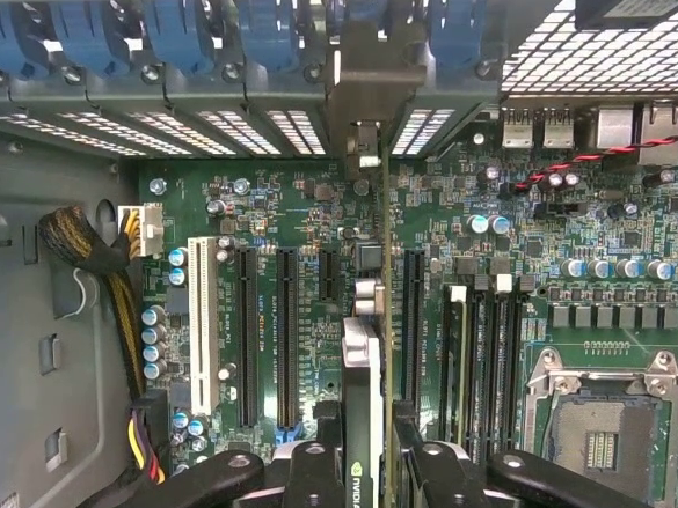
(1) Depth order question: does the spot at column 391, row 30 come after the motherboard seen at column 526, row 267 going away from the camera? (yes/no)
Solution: No.
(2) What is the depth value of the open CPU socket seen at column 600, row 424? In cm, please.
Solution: 22.2
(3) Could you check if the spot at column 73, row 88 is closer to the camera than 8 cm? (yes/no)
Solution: No.
